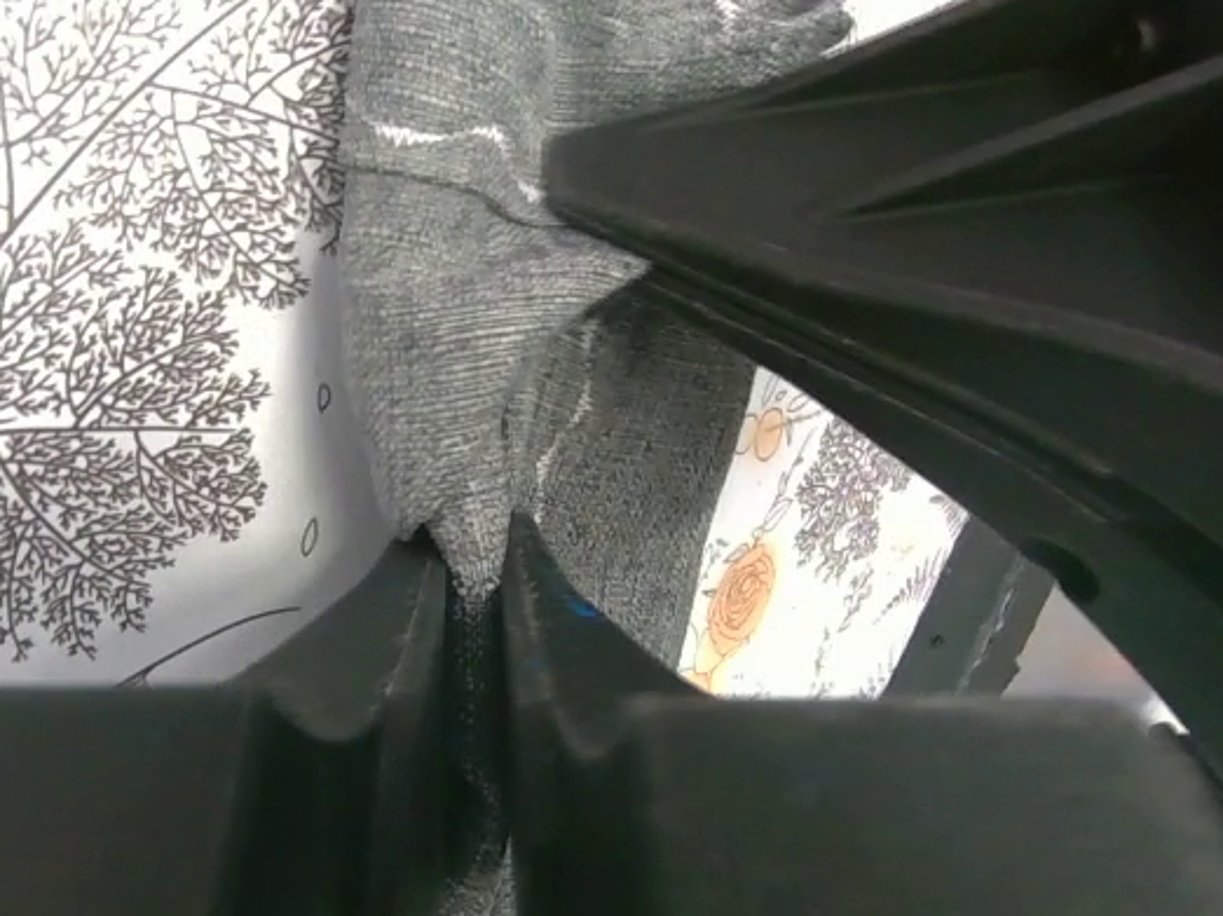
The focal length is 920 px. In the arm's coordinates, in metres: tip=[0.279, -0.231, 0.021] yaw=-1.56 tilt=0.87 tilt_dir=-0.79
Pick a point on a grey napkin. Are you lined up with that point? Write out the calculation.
Grey napkin: pixel (518, 380)
Spot straight below the gripper: (448, 516)
Offset right in the picture ≈ -0.004 m
Offset up in the picture ≈ 0.029 m
Picture right, in the arm's axes = (cos(yaw), sin(yaw)) = (cos(-1.56), sin(-1.56)) = (0.011, -1.000)
Picture up, in the arm's axes = (-sin(yaw), cos(yaw)) = (1.000, 0.011)
Move = offset right * picture right + offset up * picture up = -0.004 * (0.011, -1.000) + 0.029 * (1.000, 0.011) = (0.029, 0.004) m
Goal = tip + move = (0.279, -0.231) + (0.029, 0.004) = (0.308, -0.227) m
Length of the move = sqrt(0.029^2 + 0.004^2) = 0.029 m
Lined up (within 0.02 m)? 0.029 >= 0.02, so no
